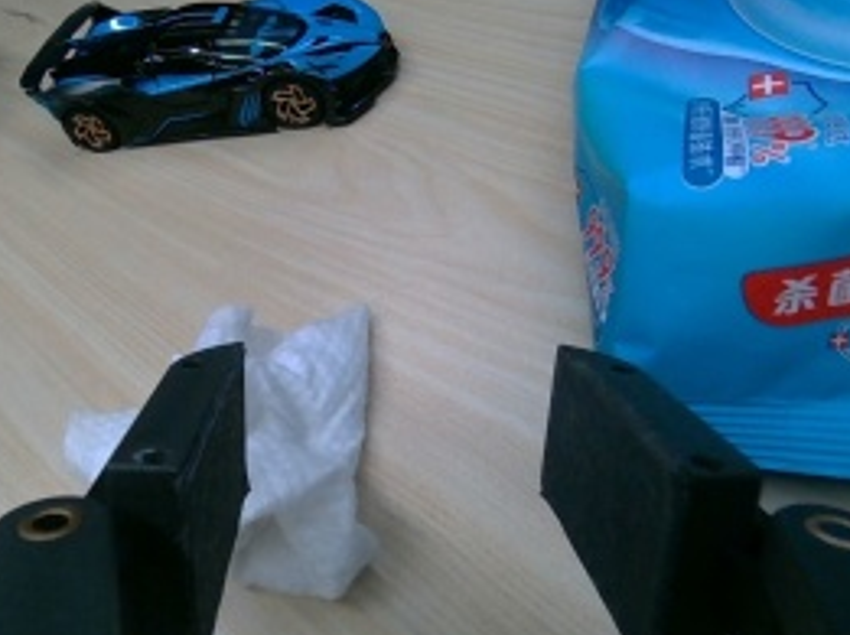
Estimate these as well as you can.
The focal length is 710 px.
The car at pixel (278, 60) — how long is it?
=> My estimate is 15.0 centimeters.
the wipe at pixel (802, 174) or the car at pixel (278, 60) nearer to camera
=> The wipe is nearer.
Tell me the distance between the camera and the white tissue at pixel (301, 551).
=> Approximately 15.7 centimeters.
